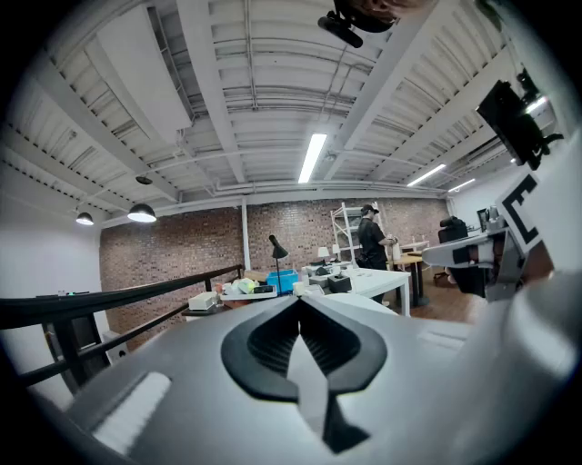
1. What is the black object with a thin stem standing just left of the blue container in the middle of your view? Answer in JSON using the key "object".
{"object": "desk lamp"}
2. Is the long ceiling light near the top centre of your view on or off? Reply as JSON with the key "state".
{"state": "on"}
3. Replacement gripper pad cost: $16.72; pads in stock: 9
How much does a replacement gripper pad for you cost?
$16.72
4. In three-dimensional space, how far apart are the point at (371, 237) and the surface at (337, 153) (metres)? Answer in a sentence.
I get 1.53m.
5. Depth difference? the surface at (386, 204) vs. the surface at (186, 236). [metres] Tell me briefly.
Roughly 0.96m.
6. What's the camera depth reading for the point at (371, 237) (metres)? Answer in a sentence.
I'd say 1.72m.
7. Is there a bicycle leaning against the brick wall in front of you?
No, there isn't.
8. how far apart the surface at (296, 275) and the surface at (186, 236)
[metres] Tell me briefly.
Close to 3.14m.
